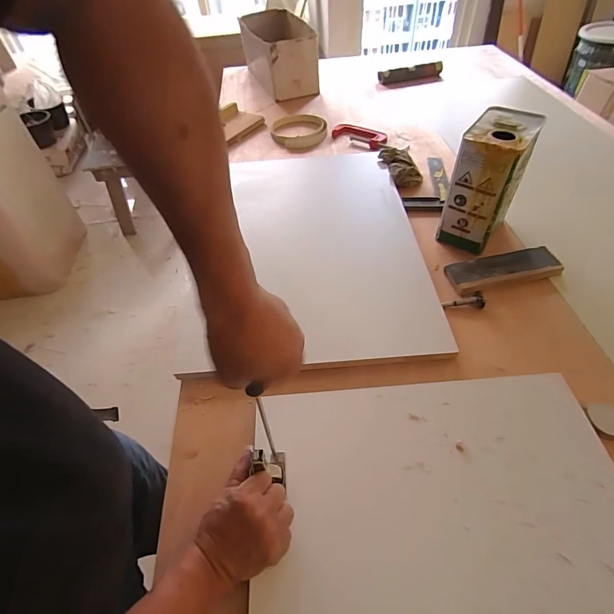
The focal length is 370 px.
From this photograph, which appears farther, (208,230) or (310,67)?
(310,67)

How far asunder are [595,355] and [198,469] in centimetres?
64.1

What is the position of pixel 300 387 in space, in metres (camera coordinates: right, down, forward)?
(-0.011, 0.128, 0.583)

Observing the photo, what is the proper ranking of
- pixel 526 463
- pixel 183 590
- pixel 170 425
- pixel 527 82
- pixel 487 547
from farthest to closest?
pixel 170 425
pixel 527 82
pixel 526 463
pixel 487 547
pixel 183 590

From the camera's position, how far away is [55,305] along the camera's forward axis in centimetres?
189.9

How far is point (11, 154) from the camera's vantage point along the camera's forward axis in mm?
2026

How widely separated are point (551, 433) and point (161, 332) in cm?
161.8

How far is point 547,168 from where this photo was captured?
120.1 centimetres

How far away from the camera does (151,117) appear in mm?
227

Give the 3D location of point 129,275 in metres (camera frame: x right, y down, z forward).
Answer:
(-0.987, -0.175, 2.031)

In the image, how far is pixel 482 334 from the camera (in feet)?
2.139

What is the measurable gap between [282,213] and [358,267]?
25.3cm

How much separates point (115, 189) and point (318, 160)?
59.59 inches

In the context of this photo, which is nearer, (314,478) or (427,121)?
(314,478)

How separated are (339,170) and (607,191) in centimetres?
82.3

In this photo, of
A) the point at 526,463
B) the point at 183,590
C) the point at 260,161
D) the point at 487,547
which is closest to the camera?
the point at 183,590

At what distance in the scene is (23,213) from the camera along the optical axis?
203.9cm

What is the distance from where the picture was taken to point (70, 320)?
5.902 feet

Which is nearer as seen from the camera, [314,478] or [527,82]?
[314,478]

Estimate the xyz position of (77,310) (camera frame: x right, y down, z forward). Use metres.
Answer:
(-1.182, 0.016, 1.890)

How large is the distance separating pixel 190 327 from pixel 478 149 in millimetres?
1474

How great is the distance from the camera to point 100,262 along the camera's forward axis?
6.799 ft

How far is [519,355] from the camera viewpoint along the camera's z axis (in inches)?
24.36
